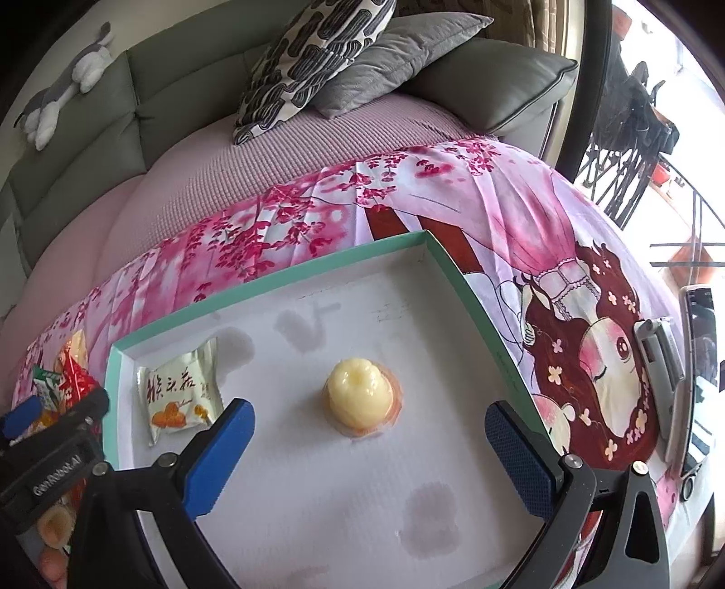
What depth does the camera see the yellow jelly cup at? Answer: 13.1 centimetres
What's the z-distance of the pale green biscuit packet from the camera? Answer: 15.4 centimetres
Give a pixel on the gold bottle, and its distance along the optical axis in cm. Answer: There isn't a gold bottle in this view.
